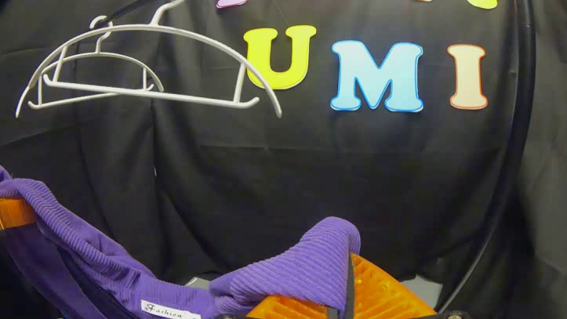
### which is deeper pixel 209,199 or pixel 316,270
Pixel 209,199

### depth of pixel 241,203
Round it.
44 in

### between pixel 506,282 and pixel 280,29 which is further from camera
Pixel 280,29

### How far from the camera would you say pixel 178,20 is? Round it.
43 in

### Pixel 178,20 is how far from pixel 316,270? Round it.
57 in

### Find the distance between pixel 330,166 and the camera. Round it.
39 in

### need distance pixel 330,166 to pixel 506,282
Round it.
36 in

